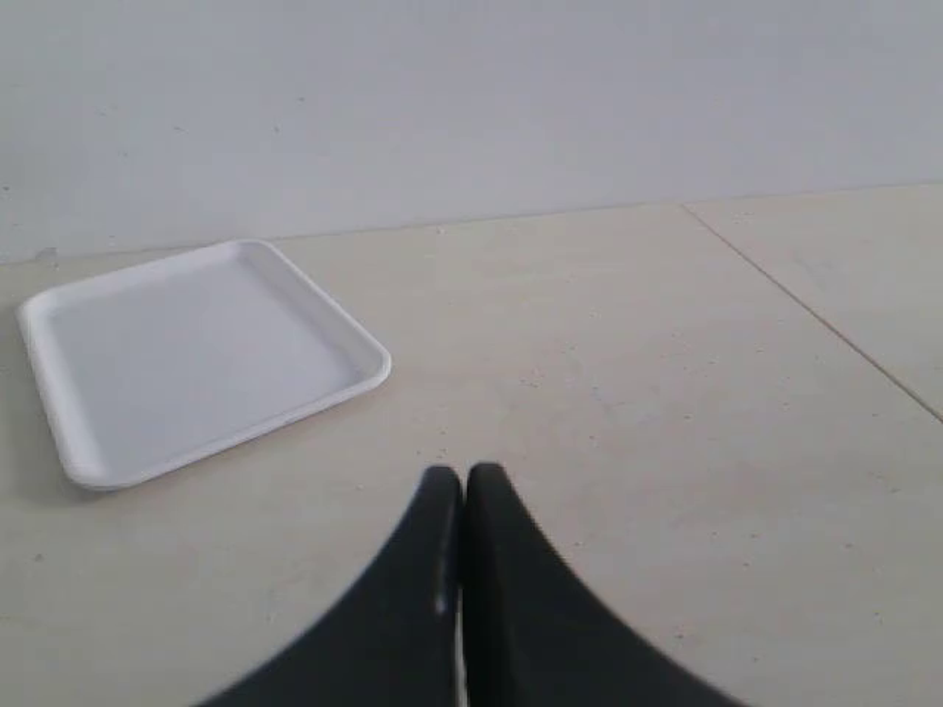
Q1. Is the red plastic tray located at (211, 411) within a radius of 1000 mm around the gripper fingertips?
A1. I can't answer that: there isn't a red plastic tray in the photo.

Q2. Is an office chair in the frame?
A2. no

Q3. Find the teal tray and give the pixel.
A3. I can't find the teal tray in this picture.

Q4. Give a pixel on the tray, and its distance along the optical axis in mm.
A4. (193, 361), 499 mm

